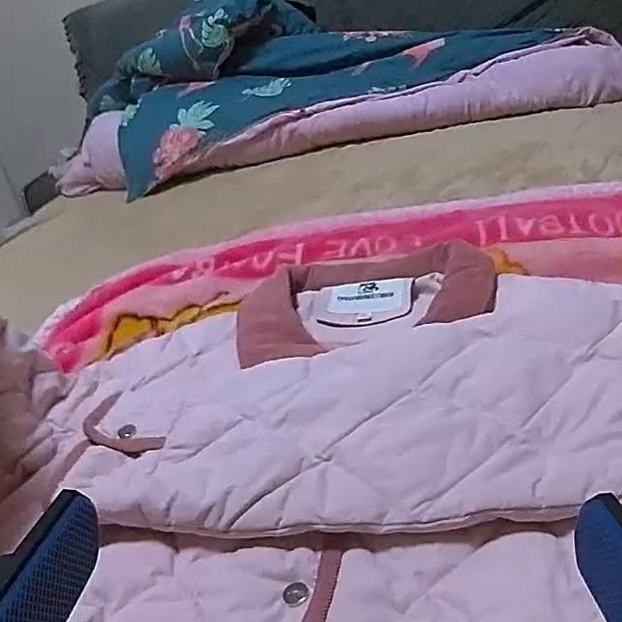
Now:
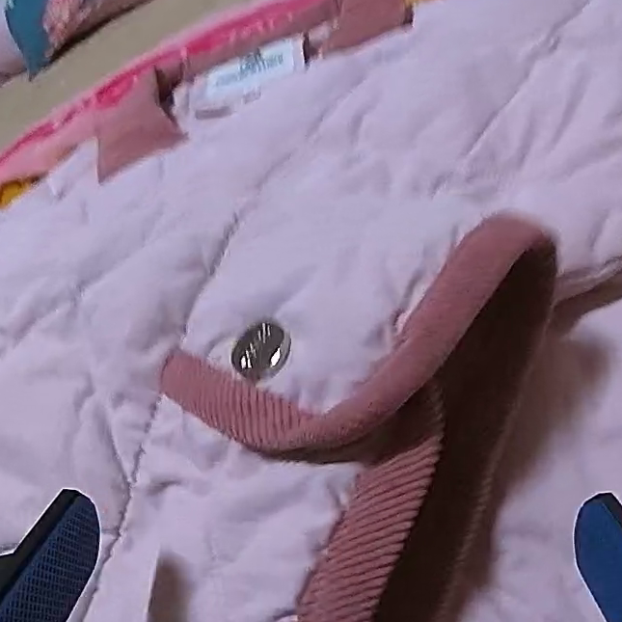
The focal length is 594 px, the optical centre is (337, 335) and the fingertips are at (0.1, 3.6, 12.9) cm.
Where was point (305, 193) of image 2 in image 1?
[418, 426]
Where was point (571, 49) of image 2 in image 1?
[601, 361]
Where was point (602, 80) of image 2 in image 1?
[614, 389]
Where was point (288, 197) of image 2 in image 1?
[407, 426]
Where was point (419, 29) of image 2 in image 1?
[502, 310]
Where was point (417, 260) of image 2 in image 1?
[492, 490]
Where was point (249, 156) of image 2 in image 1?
[376, 386]
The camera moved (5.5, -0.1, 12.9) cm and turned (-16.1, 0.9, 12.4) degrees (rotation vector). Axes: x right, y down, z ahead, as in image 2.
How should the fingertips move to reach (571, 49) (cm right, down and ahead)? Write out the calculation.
Same point in image 1: (601, 361)
Lens distortion: too large to triangulate
Estimated depth ≈ 19.9 cm
Right of the camera ≈ 9.1 cm
Down from the camera ≈ -11.1 cm
Offset = (right, down, depth) - fingertips = (9.1, -11.1, 19.9) - (0.1, 3.6, 12.9) = (9.0, -14.7, 7.0) cm
Is that point where the fingertips would close? no
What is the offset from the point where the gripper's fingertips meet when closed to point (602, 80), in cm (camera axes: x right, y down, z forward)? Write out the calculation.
Same point in image 1: (614, 389)
Lens distortion: too large to triangulate
Estimated depth ≈ 18.1 cm
Right of the camera ≈ 9.4 cm
Down from the camera ≈ -9.0 cm
Offset = (right, down, depth) - fingertips = (9.4, -9.0, 18.1) - (0.1, 3.6, 12.9) = (9.3, -12.6, 5.2) cm
Is that point where the fingertips would close? no
